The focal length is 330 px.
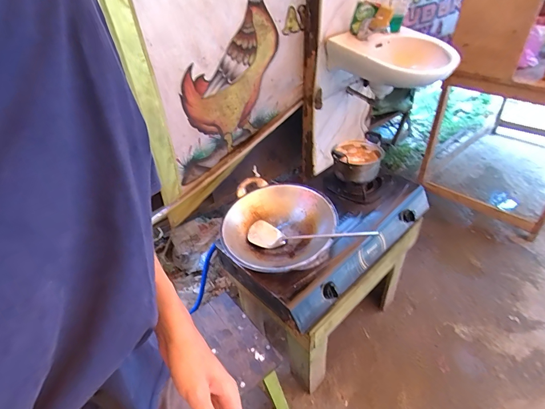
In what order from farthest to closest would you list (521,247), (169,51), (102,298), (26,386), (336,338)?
(521,247), (336,338), (169,51), (102,298), (26,386)

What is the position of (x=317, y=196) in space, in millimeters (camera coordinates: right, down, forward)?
(137, -25, 1009)

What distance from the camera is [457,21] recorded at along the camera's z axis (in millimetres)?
1757

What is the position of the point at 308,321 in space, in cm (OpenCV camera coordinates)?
(10.0, 32.5, 91.0)

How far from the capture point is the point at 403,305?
4.946 feet

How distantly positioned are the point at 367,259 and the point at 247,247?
1.205ft

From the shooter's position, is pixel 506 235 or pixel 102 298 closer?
pixel 102 298

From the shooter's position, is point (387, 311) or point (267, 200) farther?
point (387, 311)

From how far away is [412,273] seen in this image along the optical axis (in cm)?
158.8

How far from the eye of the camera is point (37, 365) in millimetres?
261

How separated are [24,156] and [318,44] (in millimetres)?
1338

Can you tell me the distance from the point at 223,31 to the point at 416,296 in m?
1.375

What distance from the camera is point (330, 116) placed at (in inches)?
64.29

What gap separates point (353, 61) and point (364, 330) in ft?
3.683

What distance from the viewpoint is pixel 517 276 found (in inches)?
64.29

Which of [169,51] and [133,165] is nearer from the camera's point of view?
[133,165]

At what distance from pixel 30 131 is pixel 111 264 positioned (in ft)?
0.424

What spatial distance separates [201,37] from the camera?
105.8 cm

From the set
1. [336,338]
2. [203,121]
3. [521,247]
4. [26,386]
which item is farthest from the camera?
[521,247]

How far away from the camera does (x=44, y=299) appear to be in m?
0.253

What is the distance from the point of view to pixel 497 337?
54.15 inches

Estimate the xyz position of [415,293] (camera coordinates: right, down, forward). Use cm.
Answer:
(67.0, 41.5, 153.0)

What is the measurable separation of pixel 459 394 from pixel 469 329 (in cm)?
29.9
